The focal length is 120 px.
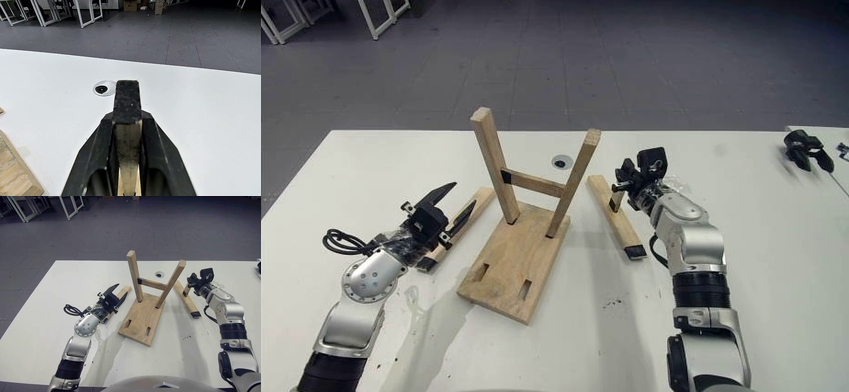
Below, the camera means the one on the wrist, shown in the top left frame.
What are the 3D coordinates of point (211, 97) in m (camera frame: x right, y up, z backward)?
(0.165, 0.017, -0.249)

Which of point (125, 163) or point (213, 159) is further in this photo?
point (213, 159)

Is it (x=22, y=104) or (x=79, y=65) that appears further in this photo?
(x=79, y=65)

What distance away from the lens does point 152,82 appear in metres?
0.284

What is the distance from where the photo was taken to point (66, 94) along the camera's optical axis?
10.54 inches

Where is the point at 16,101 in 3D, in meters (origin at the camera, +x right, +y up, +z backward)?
(-0.235, 0.010, -0.257)

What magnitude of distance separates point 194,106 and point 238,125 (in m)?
0.072

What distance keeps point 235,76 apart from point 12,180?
435mm

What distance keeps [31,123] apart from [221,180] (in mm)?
300

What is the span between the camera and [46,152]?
18.0 centimetres

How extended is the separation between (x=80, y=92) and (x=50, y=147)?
4.90 inches

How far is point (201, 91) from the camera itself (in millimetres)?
260

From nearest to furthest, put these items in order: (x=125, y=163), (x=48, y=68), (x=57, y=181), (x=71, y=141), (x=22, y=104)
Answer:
(x=125, y=163) → (x=57, y=181) → (x=71, y=141) → (x=22, y=104) → (x=48, y=68)

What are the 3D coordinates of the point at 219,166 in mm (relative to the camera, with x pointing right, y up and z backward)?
(117, -79, -162)

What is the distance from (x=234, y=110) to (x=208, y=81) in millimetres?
86

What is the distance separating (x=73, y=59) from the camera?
37.5cm

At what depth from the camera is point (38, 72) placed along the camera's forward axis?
0.332 m

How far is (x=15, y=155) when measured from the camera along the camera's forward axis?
157 mm

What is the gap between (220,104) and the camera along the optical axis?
23.4 centimetres

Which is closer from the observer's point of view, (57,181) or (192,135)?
(57,181)

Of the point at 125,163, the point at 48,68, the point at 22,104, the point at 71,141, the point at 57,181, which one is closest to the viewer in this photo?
the point at 125,163

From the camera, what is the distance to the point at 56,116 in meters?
0.226

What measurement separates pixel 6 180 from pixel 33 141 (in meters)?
0.071
